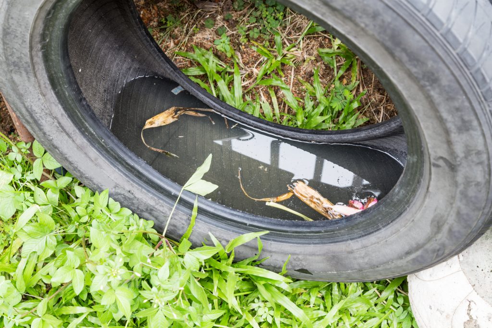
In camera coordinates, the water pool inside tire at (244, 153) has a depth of 83.6 cm.
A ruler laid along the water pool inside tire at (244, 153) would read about 42.5 cm.
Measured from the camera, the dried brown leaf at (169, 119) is 85.3 cm away.
